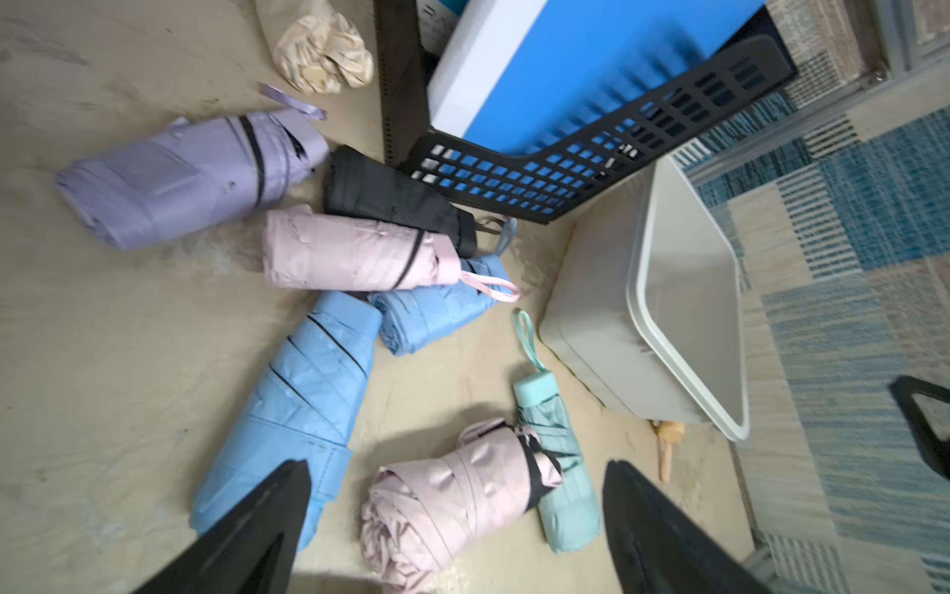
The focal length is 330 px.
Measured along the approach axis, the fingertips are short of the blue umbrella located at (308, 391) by 10.8 centimeters.
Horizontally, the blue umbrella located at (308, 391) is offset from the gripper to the left.
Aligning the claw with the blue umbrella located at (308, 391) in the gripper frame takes 10.1 centimeters to the left and 7.0 centimeters down.
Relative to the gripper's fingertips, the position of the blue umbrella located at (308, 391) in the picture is higher.
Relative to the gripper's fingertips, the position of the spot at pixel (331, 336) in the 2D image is higher.
